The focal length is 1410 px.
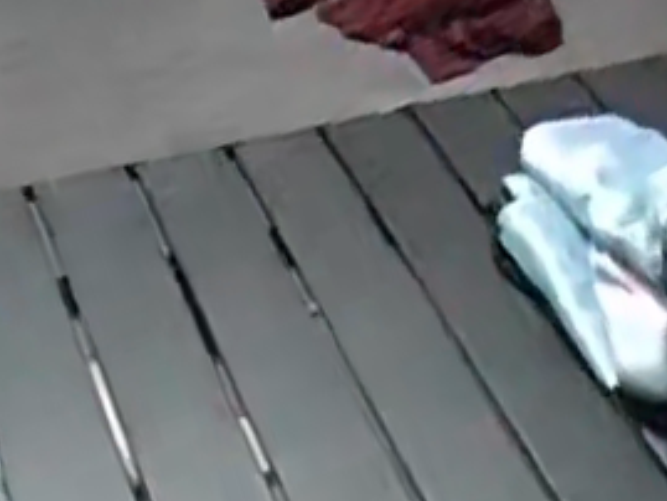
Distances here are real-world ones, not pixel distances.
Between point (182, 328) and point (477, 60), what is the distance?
1.134m

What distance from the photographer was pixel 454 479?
0.657m

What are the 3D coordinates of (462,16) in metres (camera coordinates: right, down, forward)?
(0.164, -0.296, 1.795)

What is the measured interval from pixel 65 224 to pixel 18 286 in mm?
54

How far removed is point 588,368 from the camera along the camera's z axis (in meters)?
0.693

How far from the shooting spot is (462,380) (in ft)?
2.327

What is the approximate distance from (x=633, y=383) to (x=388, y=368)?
0.412 ft

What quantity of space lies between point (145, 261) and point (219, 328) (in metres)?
0.067

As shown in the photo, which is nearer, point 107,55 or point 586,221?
point 586,221

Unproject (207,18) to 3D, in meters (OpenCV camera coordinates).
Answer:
(-0.174, -0.320, 1.998)

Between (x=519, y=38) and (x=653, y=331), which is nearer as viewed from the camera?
(x=653, y=331)

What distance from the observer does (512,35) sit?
1787 mm

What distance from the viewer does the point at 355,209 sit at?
0.812 metres

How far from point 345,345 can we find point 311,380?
32mm

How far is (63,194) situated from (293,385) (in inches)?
7.99

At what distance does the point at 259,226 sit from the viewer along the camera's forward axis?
0.794 meters

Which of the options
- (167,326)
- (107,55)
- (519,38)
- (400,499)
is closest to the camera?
(400,499)

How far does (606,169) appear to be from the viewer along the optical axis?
0.750 m

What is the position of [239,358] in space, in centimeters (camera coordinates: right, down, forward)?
(-4.7, 5.4, 71.1)

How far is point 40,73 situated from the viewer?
1.965m

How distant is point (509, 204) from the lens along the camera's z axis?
29.96 inches

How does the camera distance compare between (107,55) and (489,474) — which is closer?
(489,474)

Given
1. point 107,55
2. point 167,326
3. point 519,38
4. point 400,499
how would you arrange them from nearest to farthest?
point 400,499, point 167,326, point 519,38, point 107,55
